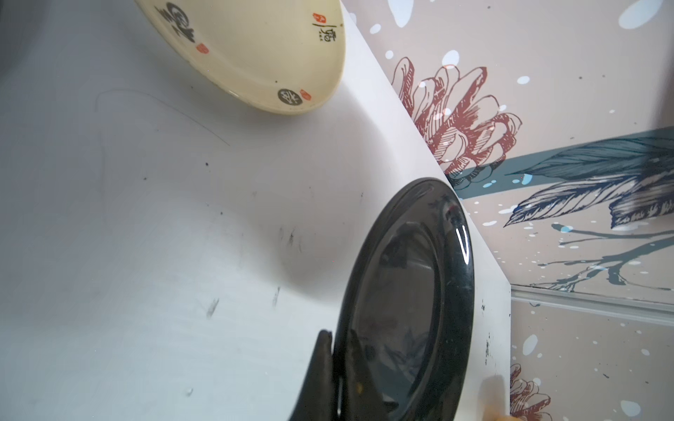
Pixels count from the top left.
**Question:** Range to the spot at pixel x=592, y=99? Give it in m.
**Answer:** about 0.263 m

**Question:** Give an estimate of the distance between the spot at pixel x=265, y=347 and the spot at pixel x=521, y=224. Give it in m.
**Answer:** about 0.571 m

**Question:** In terms of depth, which comes first from the camera: the spot at pixel x=494, y=148 or the spot at pixel x=521, y=224?
**Answer:** the spot at pixel x=494, y=148

**Question:** Is the spot at pixel x=265, y=347 farther from the camera than the spot at pixel x=108, y=121, or is it the other way around?
**Answer:** the spot at pixel x=265, y=347

**Question:** Roughly how far is the spot at pixel x=494, y=148 from the spot at pixel x=583, y=322 in the actual scene? Give it in m.
**Answer:** about 0.710 m

**Question:** For the spot at pixel x=583, y=322 and the spot at pixel x=109, y=258, which is farther from the camera?
**Answer:** the spot at pixel x=583, y=322

